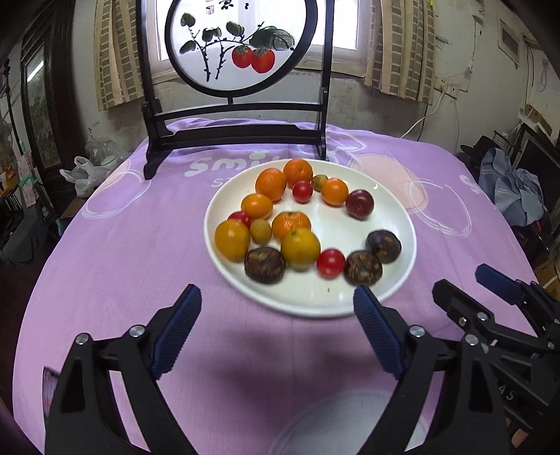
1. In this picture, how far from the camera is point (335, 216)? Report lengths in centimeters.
28.3 centimeters
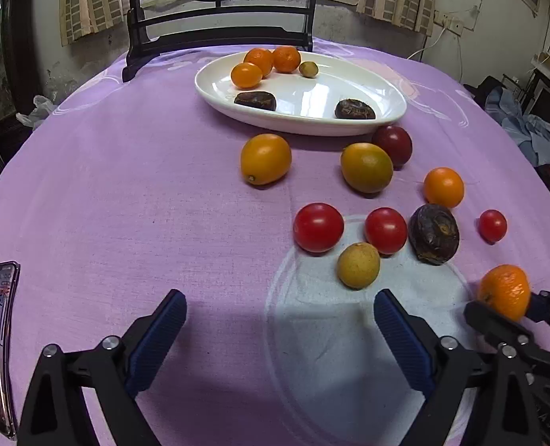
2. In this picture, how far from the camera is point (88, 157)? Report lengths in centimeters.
19.4 centimeters
